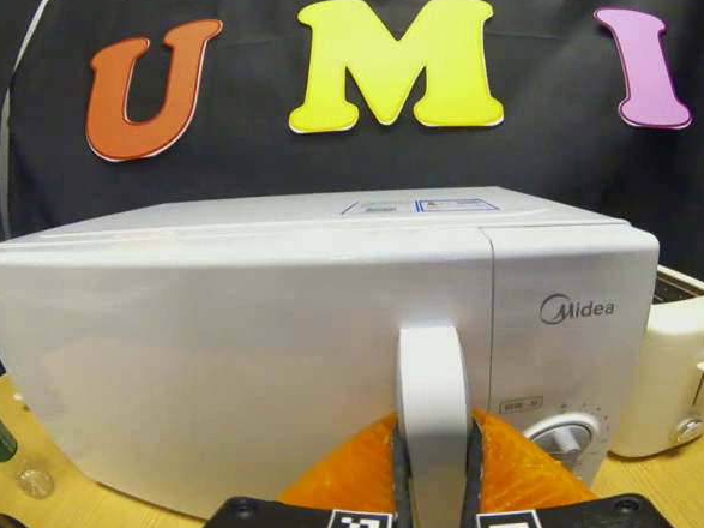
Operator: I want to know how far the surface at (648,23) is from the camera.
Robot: 16.6 in.
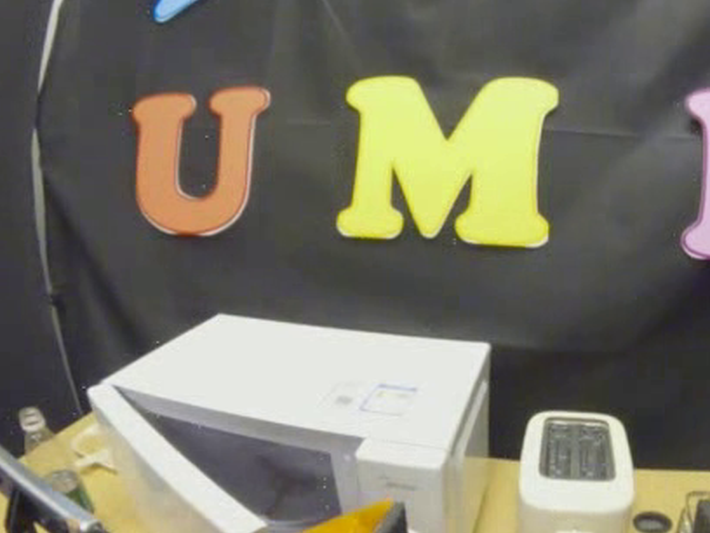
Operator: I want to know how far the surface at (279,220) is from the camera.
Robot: 38.9 in.
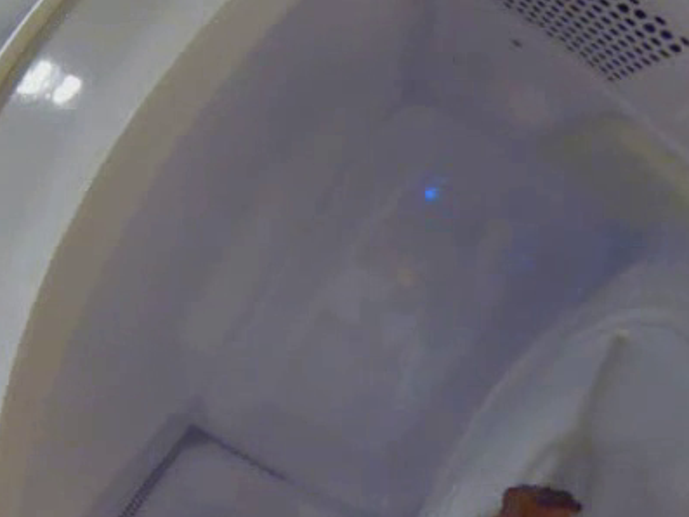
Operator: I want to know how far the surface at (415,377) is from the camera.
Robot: 12.8 in.
